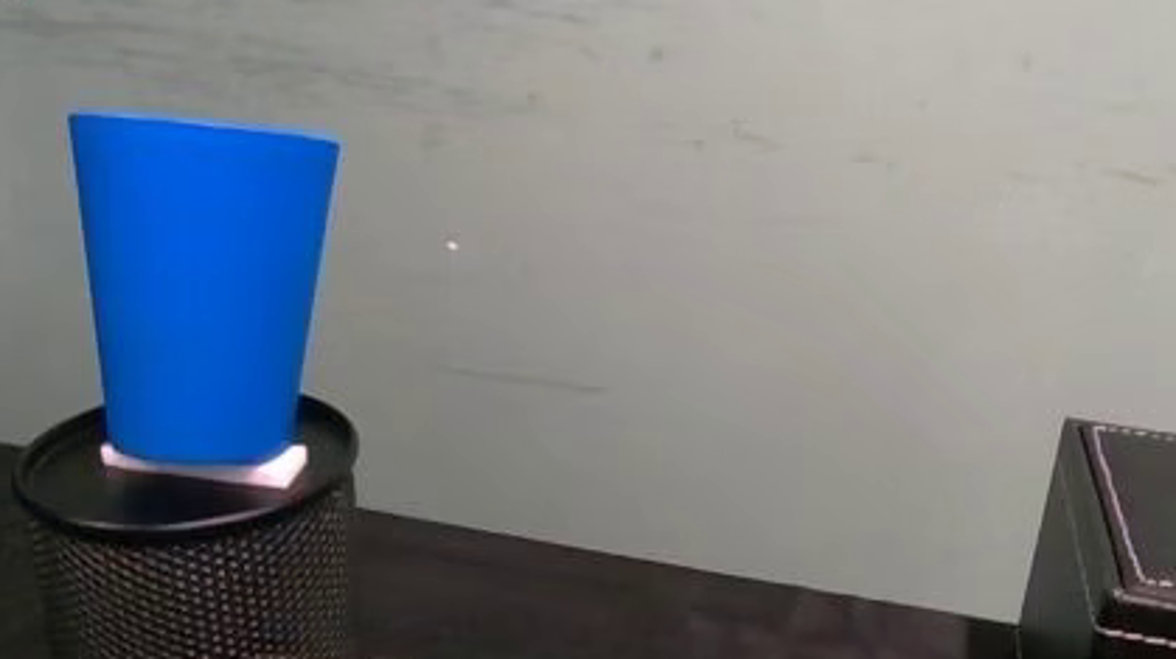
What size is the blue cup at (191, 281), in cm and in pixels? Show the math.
True size ~ 8.0 cm
Endpoints: (177, 460), (205, 125)
Apparent size = sqrt((205 - 177)**2 + (460 - 125)**2) = 336 px
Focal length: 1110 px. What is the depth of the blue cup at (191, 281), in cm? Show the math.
Distance from the camera = focal length * true size / apparent size = 1110 * 8.0 / 336 = 26.4 cm
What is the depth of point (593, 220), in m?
0.720
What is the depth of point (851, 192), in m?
0.682
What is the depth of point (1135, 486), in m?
0.332
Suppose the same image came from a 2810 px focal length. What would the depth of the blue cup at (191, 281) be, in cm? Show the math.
Distance from the camera = focal length * true size / apparent size = 2810 * 8.0 / 336 = 66.9 cm
